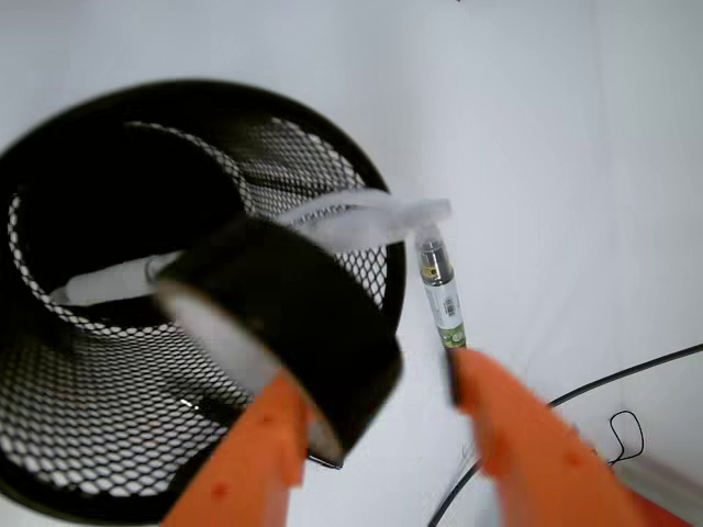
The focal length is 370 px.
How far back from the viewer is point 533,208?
0.34 m

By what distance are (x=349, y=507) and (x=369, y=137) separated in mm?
265

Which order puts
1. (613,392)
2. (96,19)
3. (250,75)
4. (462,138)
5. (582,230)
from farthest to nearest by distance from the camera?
(613,392) > (582,230) > (462,138) > (250,75) > (96,19)

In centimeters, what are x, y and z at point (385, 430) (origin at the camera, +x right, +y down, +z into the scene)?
(1.6, 12.3, 28.7)

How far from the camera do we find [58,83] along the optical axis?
12.6 cm

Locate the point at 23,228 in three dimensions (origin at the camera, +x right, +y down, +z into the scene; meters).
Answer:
(-0.115, -0.014, 0.126)

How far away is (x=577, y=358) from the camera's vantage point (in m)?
0.50

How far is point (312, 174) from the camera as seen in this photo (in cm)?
10.7

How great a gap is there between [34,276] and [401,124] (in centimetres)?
18.8

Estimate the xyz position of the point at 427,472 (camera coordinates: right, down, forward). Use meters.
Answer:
(0.058, 0.184, 0.342)

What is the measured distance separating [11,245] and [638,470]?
114.7 centimetres

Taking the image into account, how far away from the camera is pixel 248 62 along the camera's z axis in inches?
6.39

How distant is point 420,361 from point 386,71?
0.666 feet

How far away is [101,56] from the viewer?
0.13 metres

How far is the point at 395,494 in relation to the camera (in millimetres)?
319

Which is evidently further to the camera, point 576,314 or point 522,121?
point 576,314

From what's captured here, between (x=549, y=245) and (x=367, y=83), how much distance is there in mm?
265

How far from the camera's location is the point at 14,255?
12.6 centimetres

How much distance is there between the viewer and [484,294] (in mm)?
329

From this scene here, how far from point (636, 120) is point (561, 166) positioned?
0.09 metres

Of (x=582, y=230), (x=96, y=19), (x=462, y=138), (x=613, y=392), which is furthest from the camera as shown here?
(x=613, y=392)

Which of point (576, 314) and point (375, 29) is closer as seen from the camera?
point (375, 29)
